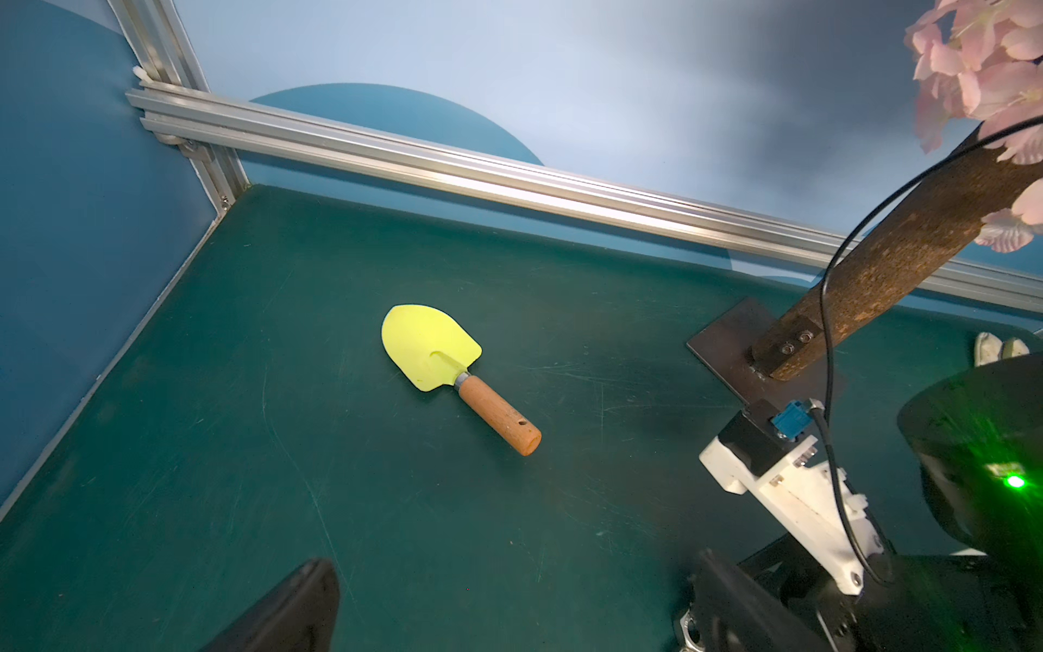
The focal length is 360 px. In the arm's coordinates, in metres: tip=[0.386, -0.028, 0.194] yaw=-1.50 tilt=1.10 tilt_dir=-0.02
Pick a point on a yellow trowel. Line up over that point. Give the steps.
Yellow trowel: pixel (435, 353)
Going straight down, the gripper lands at: (464, 602)
Gap right in the picture ~ -0.041 m
Gap up in the picture ~ 0.179 m
Picture right, in the arm's axes = (cos(yaw), sin(yaw)) = (cos(-1.50), sin(-1.50)) = (0.071, -0.997)
Picture up, in the arm's axes = (-sin(yaw), cos(yaw)) = (0.997, 0.071)
Move = gap right * picture right + gap up * picture up = -0.041 * (0.071, -0.997) + 0.179 * (0.997, 0.071) = (0.176, 0.054) m
New position = tip + move = (0.386, -0.028) + (0.176, 0.054) = (0.562, 0.026) m
Length of the move = sqrt(0.176**2 + 0.054**2) = 0.184 m
Lined up before the move (within 0.02 m)? 0.184 >= 0.02, so no
